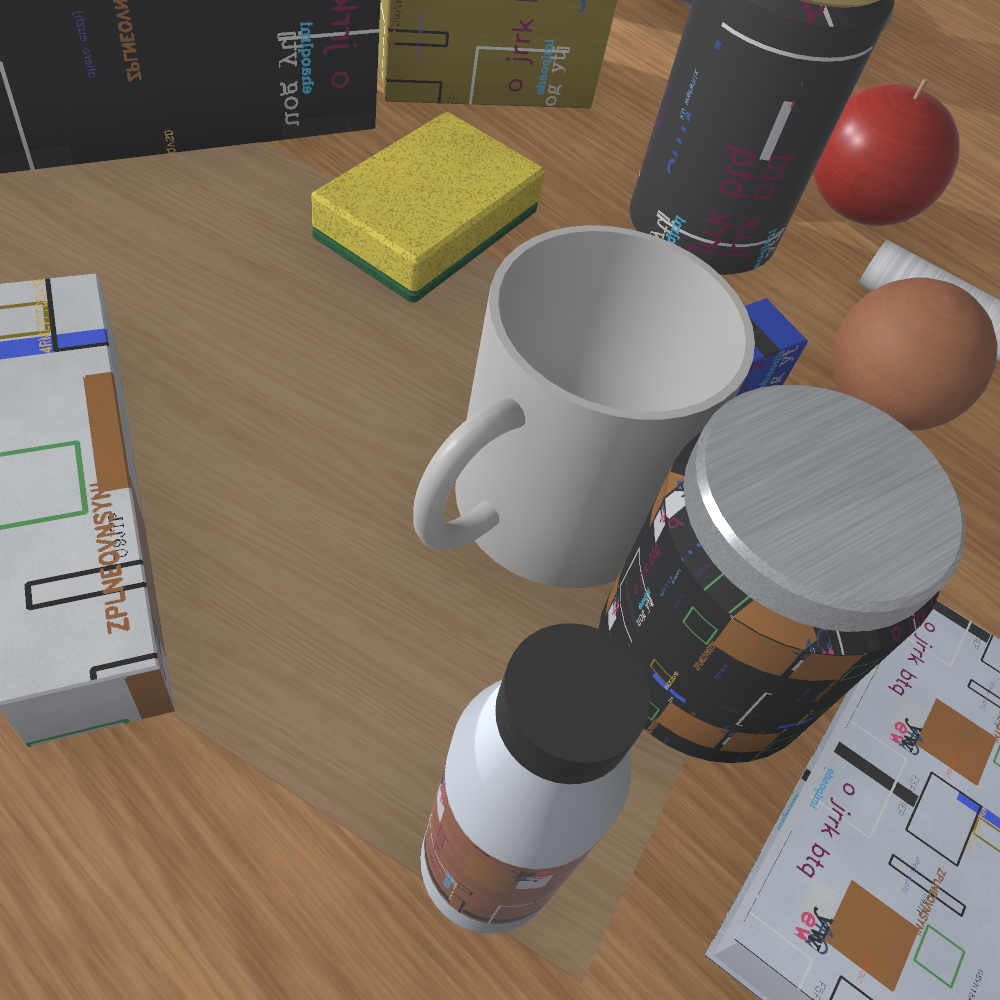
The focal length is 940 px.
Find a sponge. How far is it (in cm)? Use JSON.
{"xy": [426, 205], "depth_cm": 43.4}
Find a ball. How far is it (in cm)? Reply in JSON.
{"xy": [916, 351], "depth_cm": 38.3}
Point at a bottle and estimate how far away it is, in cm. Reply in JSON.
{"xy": [533, 777], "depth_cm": 19.5}
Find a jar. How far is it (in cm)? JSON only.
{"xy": [781, 567], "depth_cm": 24.0}
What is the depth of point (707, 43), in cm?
39.3
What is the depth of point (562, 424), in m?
0.28
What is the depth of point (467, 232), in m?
0.43
